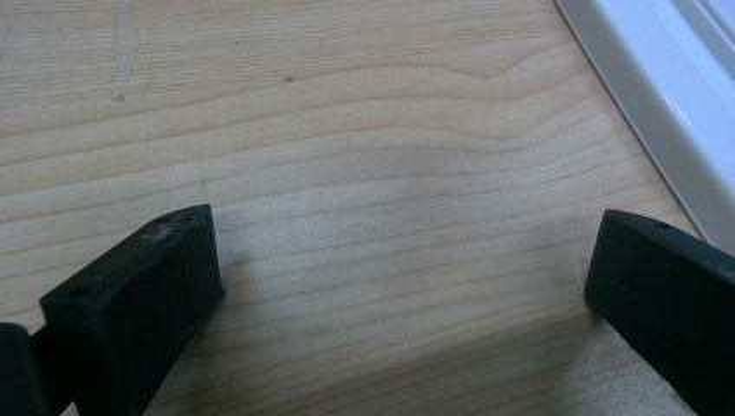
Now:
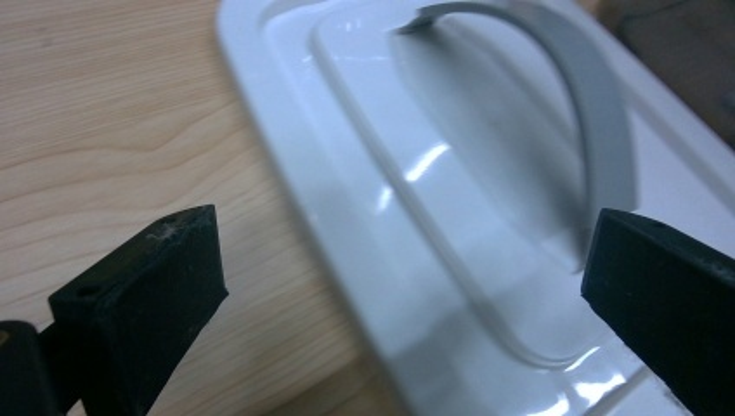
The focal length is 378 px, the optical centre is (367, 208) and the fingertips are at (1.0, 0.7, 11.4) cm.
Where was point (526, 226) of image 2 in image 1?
out of view
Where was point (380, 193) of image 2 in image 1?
out of view
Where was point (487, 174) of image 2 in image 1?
out of view
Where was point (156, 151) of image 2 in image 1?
[492, 80]
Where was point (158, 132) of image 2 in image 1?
[492, 60]
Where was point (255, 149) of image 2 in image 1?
[604, 97]
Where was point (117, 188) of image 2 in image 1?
[453, 110]
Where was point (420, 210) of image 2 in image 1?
out of view
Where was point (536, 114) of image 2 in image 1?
out of view
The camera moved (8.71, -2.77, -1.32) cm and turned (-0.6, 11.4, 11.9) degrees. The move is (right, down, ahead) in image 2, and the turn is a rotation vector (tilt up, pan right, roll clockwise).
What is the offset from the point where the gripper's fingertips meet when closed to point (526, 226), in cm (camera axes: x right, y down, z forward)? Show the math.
Match in image 1: out of view, so can't triangulate
Estimated depth ≈ 14.6 cm
Right of the camera = (x - centre x) × depth / focal length = (526 - 367) × 14.6 / 378 = 6.1 cm
Down from the camera = (y - centre y) × depth / focal length = (226 - 208) × 14.6 / 378 = 0.7 cm
From the fingertips = (right, down, depth) - fingertips = (6.1, 0.7, 14.6) - (1.0, 0.7, 11.4) = (5.1, 0.0, 3.2) cm
Would the fingertips close on that exact spot? no
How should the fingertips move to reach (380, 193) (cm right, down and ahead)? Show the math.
Match in image 1: out of view, so can't triangulate
Estimated depth ≈ 14.5 cm
Right of the camera = (x - centre x) × depth / focal length = (380 - 367) × 14.5 / 378 = 0.5 cm
Down from the camera = (y - centre y) × depth / focal length = (193 - 208) × 14.5 / 378 = -0.6 cm
From the fingertips = (right, down, depth) - fingertips = (0.5, -0.6, 14.5) - (1.0, 0.7, 11.4) = (-0.5, -1.3, 3.1) cm
Would the fingertips close on that exact spot? no
